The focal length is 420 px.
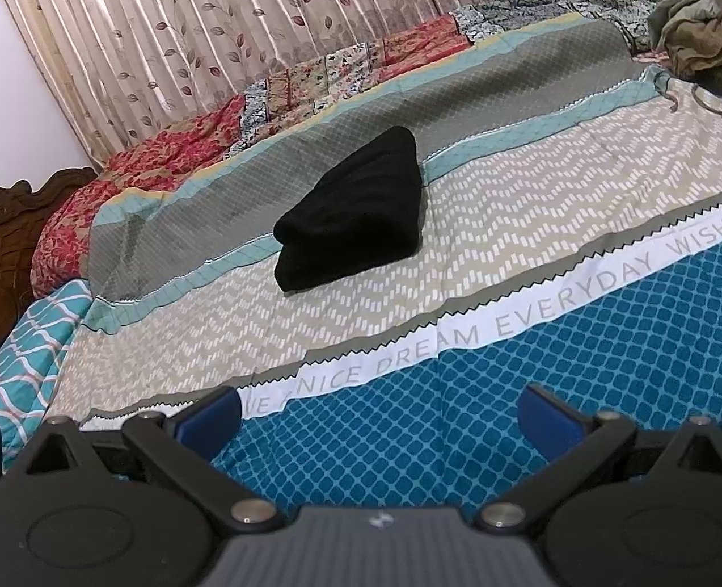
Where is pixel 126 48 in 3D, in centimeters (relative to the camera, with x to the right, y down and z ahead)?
(-91.5, -93.3, 124.7)

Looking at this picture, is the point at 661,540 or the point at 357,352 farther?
the point at 357,352

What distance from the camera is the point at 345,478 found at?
0.884 ft

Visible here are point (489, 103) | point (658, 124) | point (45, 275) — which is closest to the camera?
point (658, 124)

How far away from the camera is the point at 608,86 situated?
54.8 cm

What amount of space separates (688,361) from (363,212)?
0.34m

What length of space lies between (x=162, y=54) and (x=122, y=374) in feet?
4.18

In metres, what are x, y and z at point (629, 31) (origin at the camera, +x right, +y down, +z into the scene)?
(0.500, -0.496, 0.566)

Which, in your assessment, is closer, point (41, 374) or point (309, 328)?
point (309, 328)

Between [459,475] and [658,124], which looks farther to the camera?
[658,124]

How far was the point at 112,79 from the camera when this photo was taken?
131.3 centimetres

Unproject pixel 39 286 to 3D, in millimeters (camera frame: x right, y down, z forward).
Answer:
(-912, -17, 947)

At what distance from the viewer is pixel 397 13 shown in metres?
1.23

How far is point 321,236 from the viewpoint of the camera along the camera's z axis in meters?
0.47

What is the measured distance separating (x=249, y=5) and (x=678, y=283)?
4.893 ft

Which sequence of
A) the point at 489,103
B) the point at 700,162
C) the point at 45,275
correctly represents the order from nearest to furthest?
1. the point at 700,162
2. the point at 489,103
3. the point at 45,275

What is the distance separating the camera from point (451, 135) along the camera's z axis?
0.65 m

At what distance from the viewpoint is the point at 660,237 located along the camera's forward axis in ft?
0.91

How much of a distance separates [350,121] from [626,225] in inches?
22.97

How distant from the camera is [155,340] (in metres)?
0.64

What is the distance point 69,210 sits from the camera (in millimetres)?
1038

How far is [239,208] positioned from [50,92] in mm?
1343

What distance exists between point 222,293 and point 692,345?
23.64 inches
